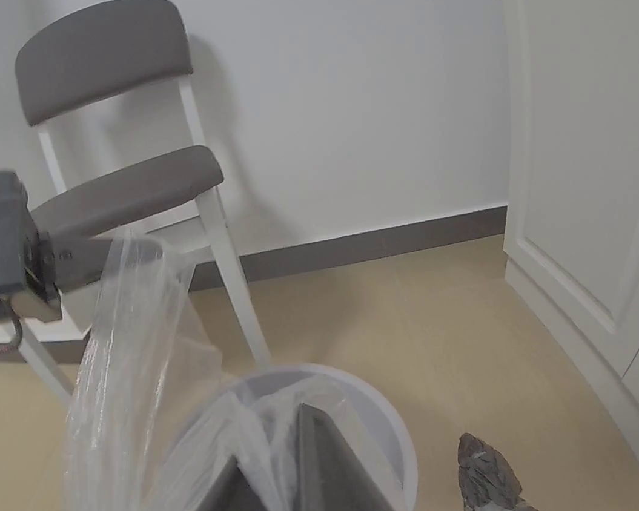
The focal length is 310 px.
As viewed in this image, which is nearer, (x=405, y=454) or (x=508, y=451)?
(x=405, y=454)

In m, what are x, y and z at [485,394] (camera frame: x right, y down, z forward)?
(0.294, 0.242, 0.494)

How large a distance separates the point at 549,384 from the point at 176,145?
970 millimetres

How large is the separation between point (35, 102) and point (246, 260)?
675 millimetres

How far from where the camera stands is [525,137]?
51.7cm

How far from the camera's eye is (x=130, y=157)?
72.9cm

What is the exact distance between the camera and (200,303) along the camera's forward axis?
0.877 metres

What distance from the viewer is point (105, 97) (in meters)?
0.519

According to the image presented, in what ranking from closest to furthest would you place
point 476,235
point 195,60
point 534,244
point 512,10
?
point 512,10
point 534,244
point 195,60
point 476,235

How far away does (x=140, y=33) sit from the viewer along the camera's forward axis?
48.5 cm

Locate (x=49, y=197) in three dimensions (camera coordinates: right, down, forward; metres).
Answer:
(-0.663, -0.144, 0.600)

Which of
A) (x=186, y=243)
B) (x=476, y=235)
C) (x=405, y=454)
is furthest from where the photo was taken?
(x=476, y=235)

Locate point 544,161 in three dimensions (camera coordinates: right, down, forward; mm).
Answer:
(404, -163, 483)

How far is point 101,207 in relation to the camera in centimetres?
30.2

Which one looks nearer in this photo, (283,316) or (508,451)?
(508,451)

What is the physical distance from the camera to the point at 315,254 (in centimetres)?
91.1

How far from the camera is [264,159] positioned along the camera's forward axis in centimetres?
77.0

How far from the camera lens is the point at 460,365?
558 millimetres

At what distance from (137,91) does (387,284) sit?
0.815 meters

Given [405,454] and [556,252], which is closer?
[405,454]

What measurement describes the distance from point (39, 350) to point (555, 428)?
807 millimetres

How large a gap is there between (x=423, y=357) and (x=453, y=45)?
720 millimetres

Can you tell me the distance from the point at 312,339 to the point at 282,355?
7.9 centimetres
